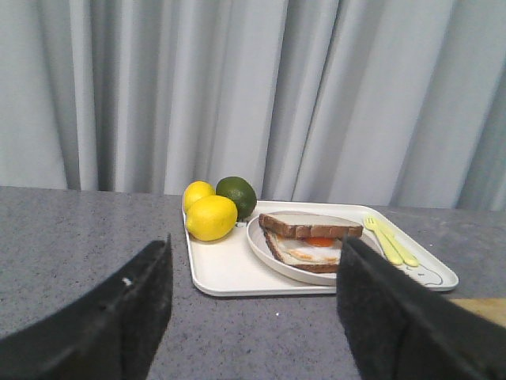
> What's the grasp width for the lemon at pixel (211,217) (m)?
0.072
